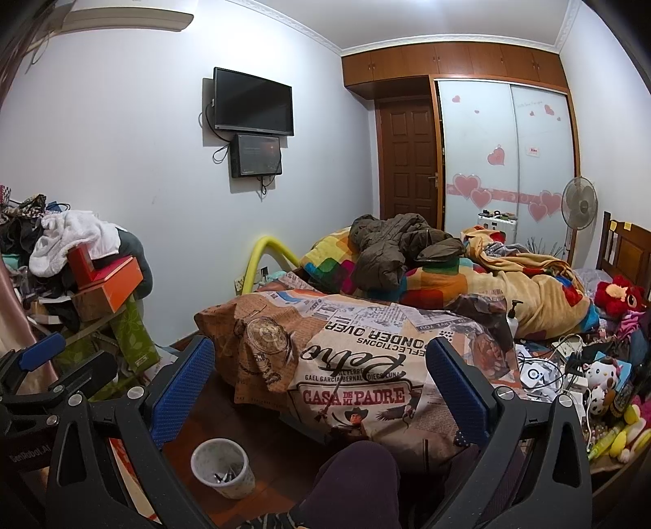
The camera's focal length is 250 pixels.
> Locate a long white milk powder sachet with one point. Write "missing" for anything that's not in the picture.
missing
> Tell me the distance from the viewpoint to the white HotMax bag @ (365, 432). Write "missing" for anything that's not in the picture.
missing
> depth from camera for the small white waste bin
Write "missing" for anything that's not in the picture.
0.64m
